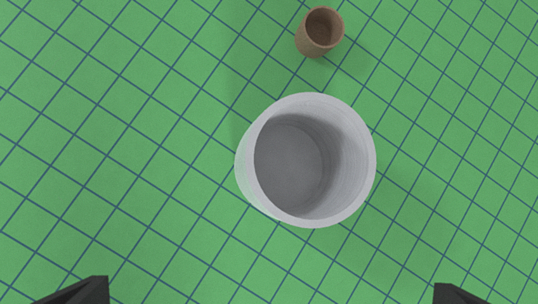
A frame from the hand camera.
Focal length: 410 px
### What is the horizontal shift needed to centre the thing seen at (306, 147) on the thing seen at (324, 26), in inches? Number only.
3.8

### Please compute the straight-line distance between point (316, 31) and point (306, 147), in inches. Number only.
3.4

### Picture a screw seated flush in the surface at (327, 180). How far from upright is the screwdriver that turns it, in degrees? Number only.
86

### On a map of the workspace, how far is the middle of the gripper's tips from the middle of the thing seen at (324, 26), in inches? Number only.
6.0

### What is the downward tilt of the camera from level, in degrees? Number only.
77

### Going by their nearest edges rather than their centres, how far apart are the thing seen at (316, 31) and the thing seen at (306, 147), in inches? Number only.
1.8

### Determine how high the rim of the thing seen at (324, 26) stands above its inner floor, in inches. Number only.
0.8

